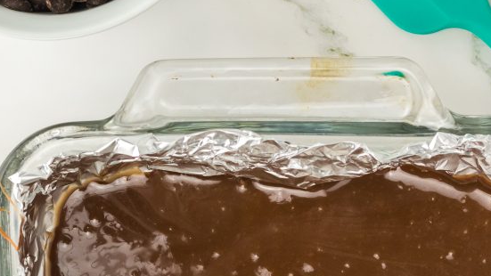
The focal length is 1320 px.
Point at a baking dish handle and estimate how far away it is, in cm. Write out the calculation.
Position in the image: (279, 96)
Edge pixels: (125, 99), (436, 93)
Size in pixels = √((436 − 125)² + (99 − 93)²) = 311 px
Physical size ≈ 11.8 cm
Distance from the camera = focal length × physical size / size in pixels = 1320 × 11.8 / 311 = 50.1 cm
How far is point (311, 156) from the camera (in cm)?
49.5
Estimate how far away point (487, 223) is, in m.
0.496
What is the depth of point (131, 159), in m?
0.495
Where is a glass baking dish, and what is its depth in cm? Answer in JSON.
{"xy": [290, 117], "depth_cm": 49.8}
